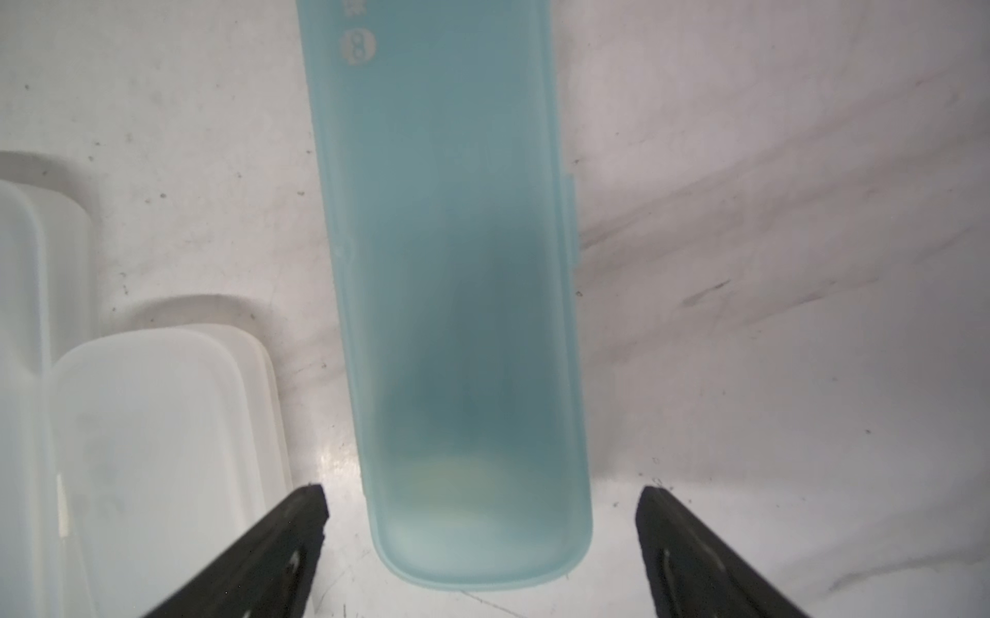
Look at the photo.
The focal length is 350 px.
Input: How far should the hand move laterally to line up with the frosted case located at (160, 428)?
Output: I'd say 12.6 cm to the left.
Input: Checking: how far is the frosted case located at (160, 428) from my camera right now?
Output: Maybe 13.4 cm.
